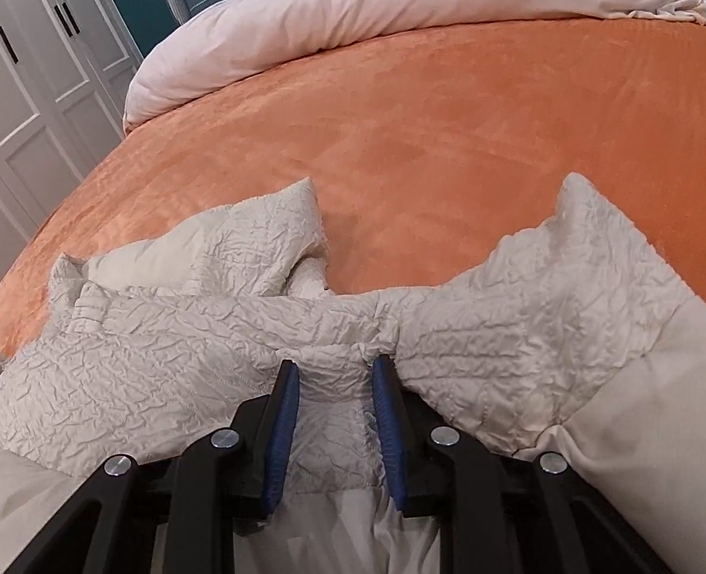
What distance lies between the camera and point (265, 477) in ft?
0.23

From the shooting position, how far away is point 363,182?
243 mm

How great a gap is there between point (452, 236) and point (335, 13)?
67.9 cm

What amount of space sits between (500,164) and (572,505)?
0.656 ft

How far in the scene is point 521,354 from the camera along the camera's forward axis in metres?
0.10

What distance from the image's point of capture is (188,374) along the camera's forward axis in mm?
128

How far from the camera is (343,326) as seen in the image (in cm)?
13.7

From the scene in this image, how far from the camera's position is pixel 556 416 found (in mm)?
91

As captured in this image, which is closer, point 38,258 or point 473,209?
point 473,209

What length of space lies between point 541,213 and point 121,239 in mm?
381

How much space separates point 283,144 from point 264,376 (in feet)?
0.90

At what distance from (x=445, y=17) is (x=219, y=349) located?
726 millimetres

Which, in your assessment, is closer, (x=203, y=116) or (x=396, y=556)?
(x=396, y=556)

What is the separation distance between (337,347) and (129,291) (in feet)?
0.45

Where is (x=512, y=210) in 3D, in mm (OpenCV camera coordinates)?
(85, -40, 177)

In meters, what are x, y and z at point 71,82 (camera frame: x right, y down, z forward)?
(-1.285, -0.936, 1.081)

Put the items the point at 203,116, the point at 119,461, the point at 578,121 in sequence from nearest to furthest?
the point at 119,461
the point at 578,121
the point at 203,116

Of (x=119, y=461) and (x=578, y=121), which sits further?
(x=578, y=121)

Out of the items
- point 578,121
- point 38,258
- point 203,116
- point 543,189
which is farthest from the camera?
point 203,116

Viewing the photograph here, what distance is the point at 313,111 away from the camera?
1.250ft

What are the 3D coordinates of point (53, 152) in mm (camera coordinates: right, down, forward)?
(-1225, -549, 1035)

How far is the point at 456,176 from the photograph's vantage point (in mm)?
213

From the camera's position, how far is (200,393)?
0.12 metres
